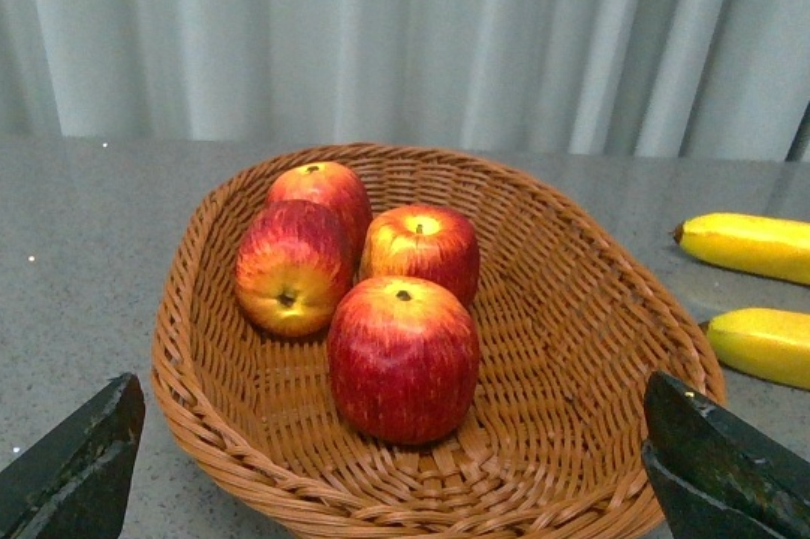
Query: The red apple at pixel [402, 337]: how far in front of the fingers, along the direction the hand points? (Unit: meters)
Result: 0.119 m
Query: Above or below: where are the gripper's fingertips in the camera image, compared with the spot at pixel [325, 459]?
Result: above
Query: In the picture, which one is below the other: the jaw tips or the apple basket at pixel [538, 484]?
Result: the apple basket at pixel [538, 484]
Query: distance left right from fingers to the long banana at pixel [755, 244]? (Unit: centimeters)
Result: 29.3 cm to the right
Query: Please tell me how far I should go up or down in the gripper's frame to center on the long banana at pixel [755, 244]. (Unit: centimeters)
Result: 13.3 cm down
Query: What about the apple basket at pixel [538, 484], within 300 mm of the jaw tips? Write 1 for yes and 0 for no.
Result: 1
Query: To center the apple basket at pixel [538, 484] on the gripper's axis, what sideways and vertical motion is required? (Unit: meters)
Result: 0.078 m to the right / 0.136 m down
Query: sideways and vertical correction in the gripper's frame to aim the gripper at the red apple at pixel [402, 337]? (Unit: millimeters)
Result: 21 mm to the right / 82 mm down
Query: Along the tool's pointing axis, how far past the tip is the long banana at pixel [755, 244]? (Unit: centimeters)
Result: 29.1 cm
